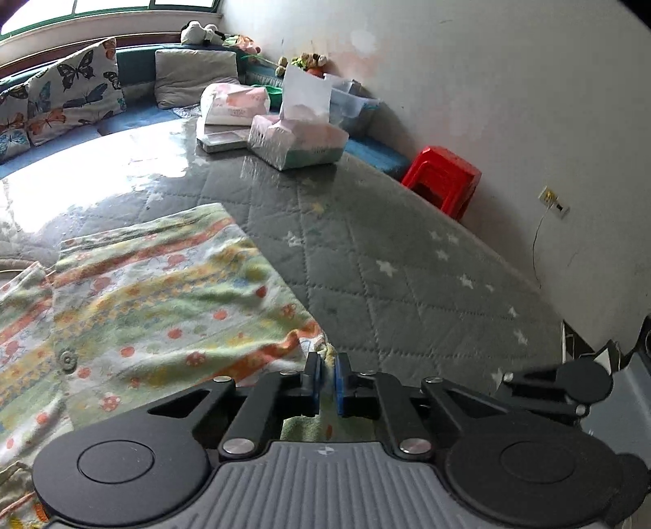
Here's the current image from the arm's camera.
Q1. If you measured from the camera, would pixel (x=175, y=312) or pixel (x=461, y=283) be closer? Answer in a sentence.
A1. The nearer one is pixel (x=175, y=312).

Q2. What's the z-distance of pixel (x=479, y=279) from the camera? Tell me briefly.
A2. 34.8 cm.

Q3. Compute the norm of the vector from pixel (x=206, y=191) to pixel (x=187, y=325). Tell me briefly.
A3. About 17.9 cm.

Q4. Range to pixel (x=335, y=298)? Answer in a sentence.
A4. I'd estimate 24.9 cm.

